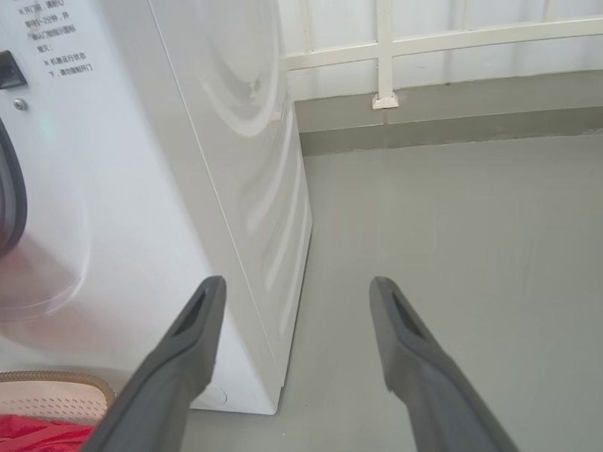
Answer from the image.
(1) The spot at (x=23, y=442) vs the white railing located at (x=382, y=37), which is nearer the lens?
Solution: the spot at (x=23, y=442)
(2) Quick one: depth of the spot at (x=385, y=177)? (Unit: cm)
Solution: approximately 85.2 cm
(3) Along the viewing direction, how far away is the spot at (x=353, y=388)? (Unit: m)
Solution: approximately 0.474 m
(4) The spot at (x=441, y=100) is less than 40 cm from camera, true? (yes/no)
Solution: no
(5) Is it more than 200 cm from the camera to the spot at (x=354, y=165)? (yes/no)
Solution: no
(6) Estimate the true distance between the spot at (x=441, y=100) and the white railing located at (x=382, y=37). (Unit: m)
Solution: approximately 0.235 m
